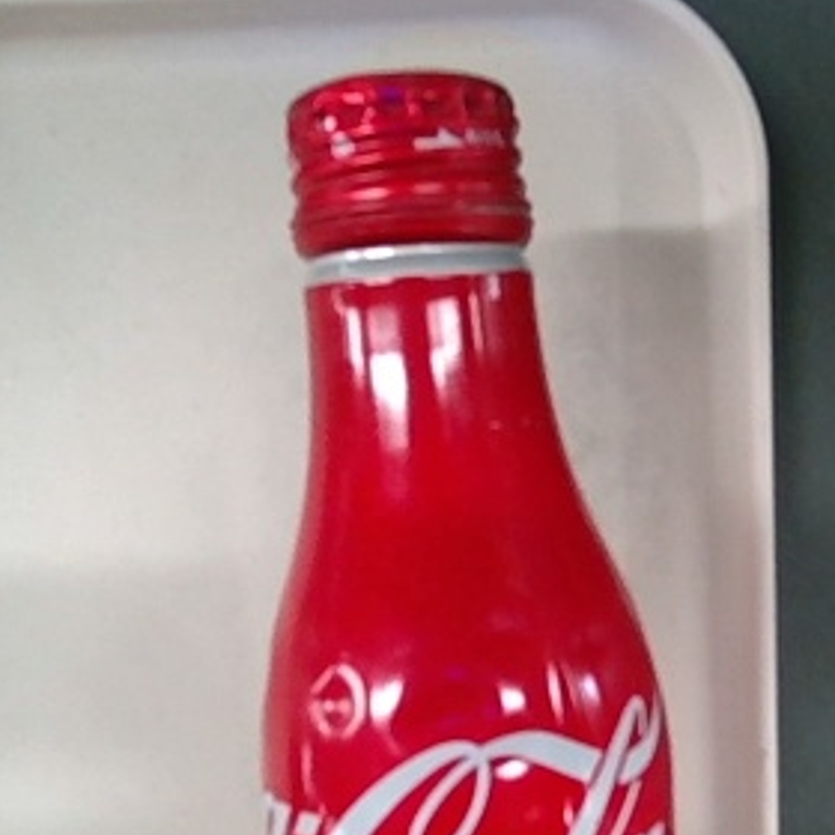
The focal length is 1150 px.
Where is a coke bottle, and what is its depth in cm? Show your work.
Location: (466, 714)
Edge pixels: (268, 685), (655, 669)
Size in pixels = √((655 − 268)² + (685 − 669)²) = 387 px
Physical size ≈ 4.3 cm
Distance = focal length × physical size / size in pixels = 1150 × 4.3 / 387 = 12.8 cm
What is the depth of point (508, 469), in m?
0.123
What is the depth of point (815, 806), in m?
0.212
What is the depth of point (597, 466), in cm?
20.5
